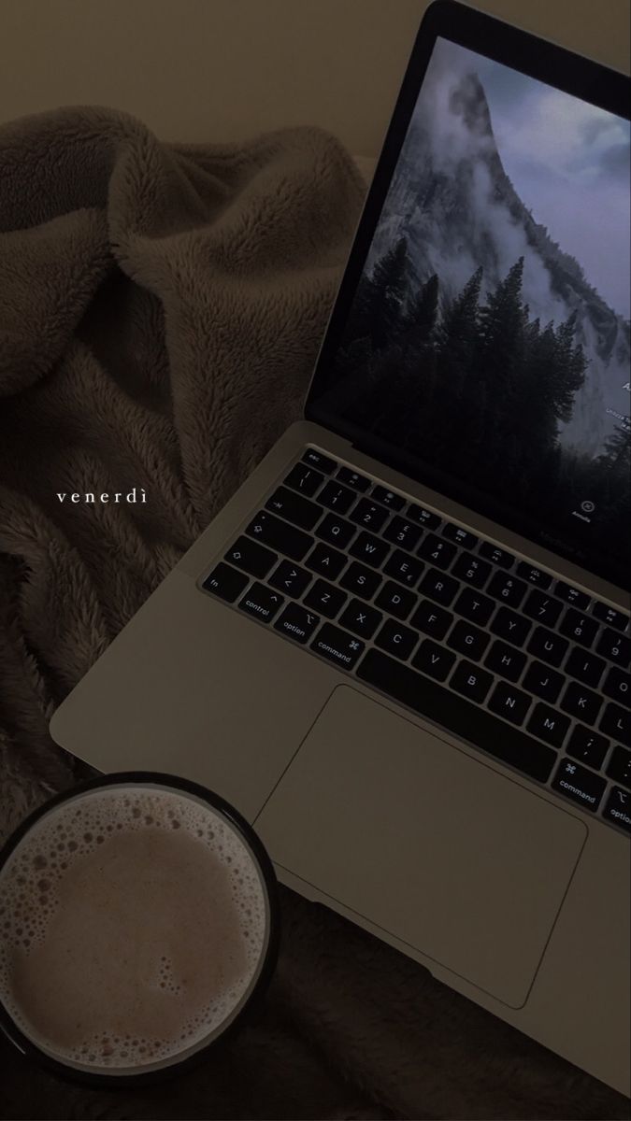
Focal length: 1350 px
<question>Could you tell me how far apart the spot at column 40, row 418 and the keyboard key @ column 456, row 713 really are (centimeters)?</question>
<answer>about 23.9 cm</answer>
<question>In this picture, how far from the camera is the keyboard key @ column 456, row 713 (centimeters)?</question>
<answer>about 55.3 cm</answer>
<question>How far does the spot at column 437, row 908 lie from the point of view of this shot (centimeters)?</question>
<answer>about 51.7 cm</answer>
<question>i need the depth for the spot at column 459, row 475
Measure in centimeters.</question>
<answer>about 60.1 cm</answer>
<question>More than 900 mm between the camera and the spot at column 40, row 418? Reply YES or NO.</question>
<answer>NO</answer>
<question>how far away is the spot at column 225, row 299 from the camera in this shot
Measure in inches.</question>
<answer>about 24.1 in</answer>
